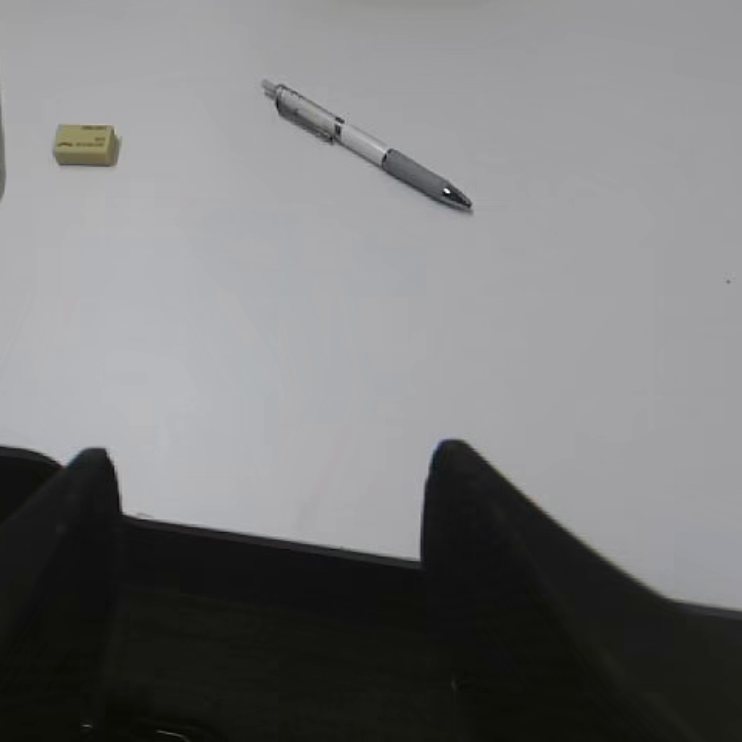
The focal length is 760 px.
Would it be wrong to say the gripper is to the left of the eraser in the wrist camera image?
Yes.

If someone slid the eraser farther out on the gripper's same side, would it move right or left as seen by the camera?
Left.

